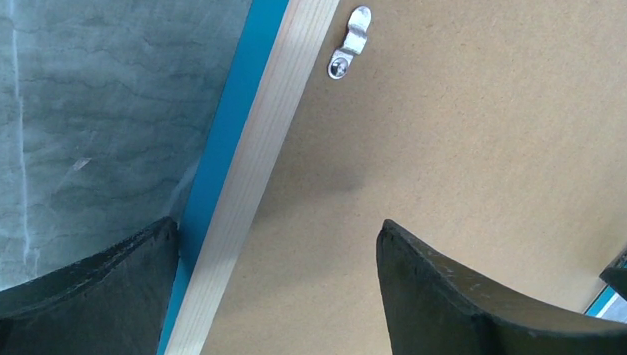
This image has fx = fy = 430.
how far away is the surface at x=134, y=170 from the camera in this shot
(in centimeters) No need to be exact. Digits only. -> 13
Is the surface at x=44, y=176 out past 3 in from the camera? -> Yes.
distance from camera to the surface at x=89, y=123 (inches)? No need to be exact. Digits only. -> 5
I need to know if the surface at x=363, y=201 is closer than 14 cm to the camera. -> No.
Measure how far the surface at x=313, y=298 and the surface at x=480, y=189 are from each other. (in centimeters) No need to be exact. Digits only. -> 10
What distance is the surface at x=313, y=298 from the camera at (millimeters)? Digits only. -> 198
